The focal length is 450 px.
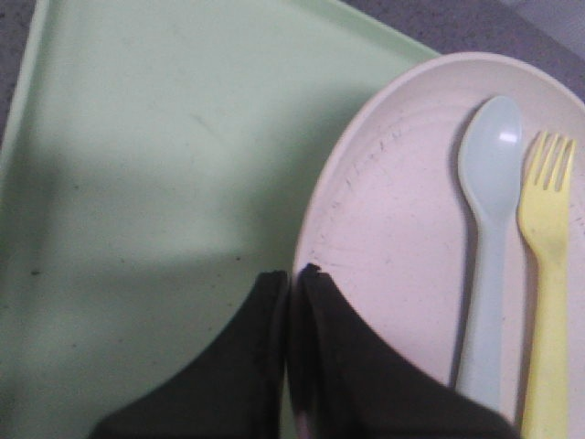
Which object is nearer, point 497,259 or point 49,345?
point 49,345

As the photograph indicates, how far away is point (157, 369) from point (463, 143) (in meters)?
0.149

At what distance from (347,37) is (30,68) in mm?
158

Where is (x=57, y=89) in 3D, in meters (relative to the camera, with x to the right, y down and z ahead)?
(-0.076, -0.035, 0.145)

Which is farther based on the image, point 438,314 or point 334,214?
point 438,314

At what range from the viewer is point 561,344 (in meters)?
0.194

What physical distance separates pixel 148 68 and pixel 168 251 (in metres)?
0.069

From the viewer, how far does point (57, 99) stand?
0.473ft

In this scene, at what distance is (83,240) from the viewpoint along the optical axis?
0.138m

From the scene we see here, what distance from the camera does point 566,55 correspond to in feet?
1.442

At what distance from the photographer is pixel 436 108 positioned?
185 mm

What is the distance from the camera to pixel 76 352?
0.420 feet

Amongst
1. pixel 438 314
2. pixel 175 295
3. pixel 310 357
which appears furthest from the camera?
pixel 438 314

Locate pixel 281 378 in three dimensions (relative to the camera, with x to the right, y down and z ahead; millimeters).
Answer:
(-3, 38, 96)

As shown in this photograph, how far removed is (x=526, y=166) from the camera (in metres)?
0.210

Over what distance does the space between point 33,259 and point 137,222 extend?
0.104 feet

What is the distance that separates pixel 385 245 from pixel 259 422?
0.118m

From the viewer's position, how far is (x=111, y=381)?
131 millimetres

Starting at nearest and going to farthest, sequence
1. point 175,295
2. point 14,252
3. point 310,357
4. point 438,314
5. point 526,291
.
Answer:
point 310,357 → point 14,252 → point 175,295 → point 438,314 → point 526,291

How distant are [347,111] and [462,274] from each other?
0.308 feet

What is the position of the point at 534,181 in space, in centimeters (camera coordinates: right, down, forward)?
(11.2, -0.8, 20.9)

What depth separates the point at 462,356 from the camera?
0.178 meters

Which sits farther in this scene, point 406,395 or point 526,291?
point 526,291
